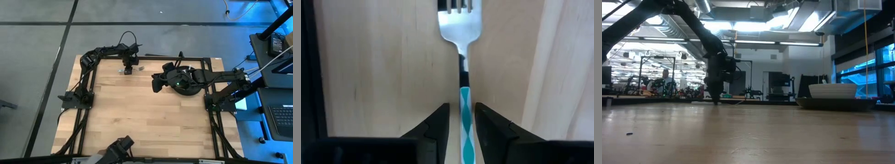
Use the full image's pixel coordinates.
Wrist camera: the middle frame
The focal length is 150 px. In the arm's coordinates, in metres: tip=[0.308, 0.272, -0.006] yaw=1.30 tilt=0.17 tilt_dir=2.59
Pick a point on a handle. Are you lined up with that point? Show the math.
Handle: at (465, 102)
Where the gripper would land: (462, 109)
Offset right in the picture ≈ 0.000 m
Offset up in the picture ≈ 0.008 m
Picture right, in the arm's axes = (cos(yaw), sin(yaw)) = (cos(1.30), sin(1.30)) = (0.267, 0.964)
Picture up, in the arm's axes = (-sin(yaw), cos(yaw)) = (-0.964, 0.267)
Move = offset right · picture right + offset up · picture up = 0.000 · (0.267, 0.964) + 0.008 · (-0.964, 0.267) = (-0.008, 0.002) m
New position = tip + move = (0.308, 0.272) + (-0.008, 0.002) = (0.300, 0.274) m
Length of the move = √((-0.008)² + 0.002²) = 0.008 m
Lined up (within 0.02 m)? 0.008 < 0.02, so yes
